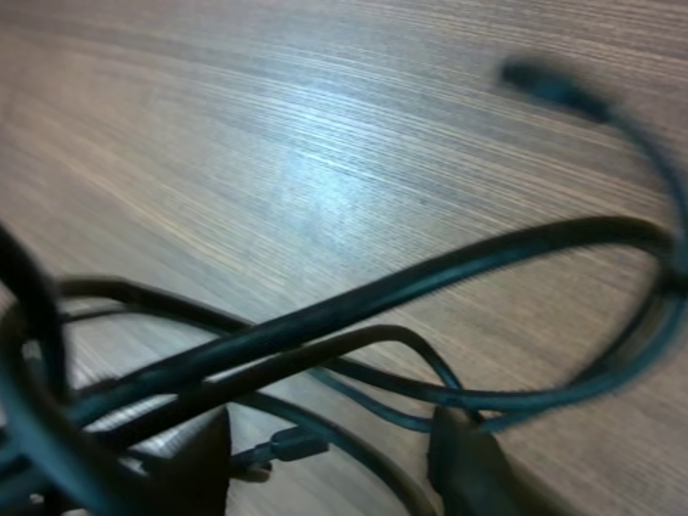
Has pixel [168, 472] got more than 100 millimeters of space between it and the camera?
no
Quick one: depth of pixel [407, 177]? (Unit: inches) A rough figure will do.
roughly 11 inches
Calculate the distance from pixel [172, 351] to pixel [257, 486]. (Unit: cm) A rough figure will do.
roughly 12 centimeters
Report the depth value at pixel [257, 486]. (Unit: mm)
roughly 307 millimeters
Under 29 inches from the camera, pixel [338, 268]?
yes
